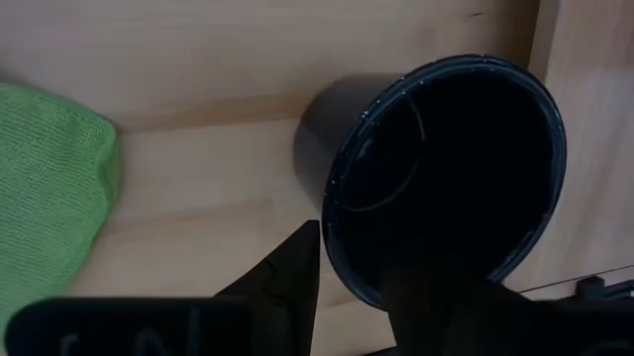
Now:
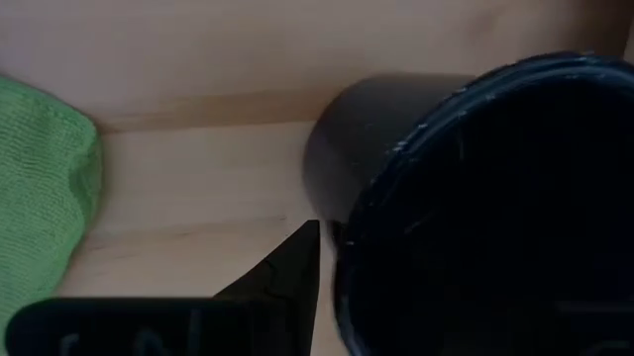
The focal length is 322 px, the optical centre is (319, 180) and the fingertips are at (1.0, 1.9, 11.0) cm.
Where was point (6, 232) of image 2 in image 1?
[39, 219]
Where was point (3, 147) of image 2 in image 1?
[42, 147]
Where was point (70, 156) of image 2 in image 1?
[94, 153]
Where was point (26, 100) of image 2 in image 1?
[60, 108]
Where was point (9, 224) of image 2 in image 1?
[42, 212]
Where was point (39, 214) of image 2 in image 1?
[67, 202]
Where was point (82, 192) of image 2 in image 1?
[106, 183]
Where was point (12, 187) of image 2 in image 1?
[46, 180]
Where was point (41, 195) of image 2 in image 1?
[69, 186]
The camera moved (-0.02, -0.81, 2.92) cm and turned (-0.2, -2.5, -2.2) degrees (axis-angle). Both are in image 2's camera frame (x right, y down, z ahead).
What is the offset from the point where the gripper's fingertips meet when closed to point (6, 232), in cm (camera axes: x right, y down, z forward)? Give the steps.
In image 1: (39, 219)
Lens distortion: small
Without the rotation = (39, 219) rotated by (0.2, 2.5, 2.2) degrees = (62, 206)
Shift in x = 62 - 6 = 56 px
Pixels from centre = 62 - 319 = -257 px
Depth = (focal length * move right - pixels from centre * move ahead) / shift = (322 * (-0.02) - (-257) * 2.92) / 56 = (-6.44 - (-750.44)) / 56 = 744 / 56 = 13.3 cm
Right of the camera: about -13.1 cm
Down from the camera: about 2.2 cm
Offset = (right, down, depth) - fingertips = (-13.1, 2.2, 13.3) - (1.0, 1.9, 11.0) = (-14.1, 0.3, 2.3) cm
Between the fingers? no
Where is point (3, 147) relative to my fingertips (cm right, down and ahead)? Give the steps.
In image 1: (42, 147)
Lens distortion: small
Without the rotation = (42, 147) rotated by (0.2, 2.5, 2.2) degrees = (67, 137)
Shift in x = 67 - 3 = 64 px
Pixels from centre = 67 - 319 = -252 px
Depth = (focal length * move right - pixels from centre * move ahead) / shift = (322 * (-0.02) - (-252) * 2.92) / 64 = (-6.44 - (-735.84)) / 64 = 729.4 / 64 = 11.4 cm
Right of the camera = (x - centre x) * depth / focal length = (3 - 319) * 11.4 / 322 = -11.2 cm
Down from the camera = (y - centre y) * depth / focal length = (147 - 180) * 11.4 / 322 = -1.2 cm
Offset = (right, down, depth) - fingertips = (-11.2, -1.2, 11.4) - (1.0, 1.9, 11.0) = (-12.2, -3.1, 0.4) cm
Between the fingers? no
